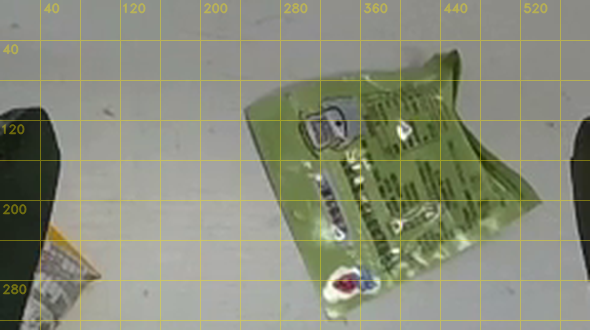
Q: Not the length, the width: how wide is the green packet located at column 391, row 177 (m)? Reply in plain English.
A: My estimate is 0.085 m.
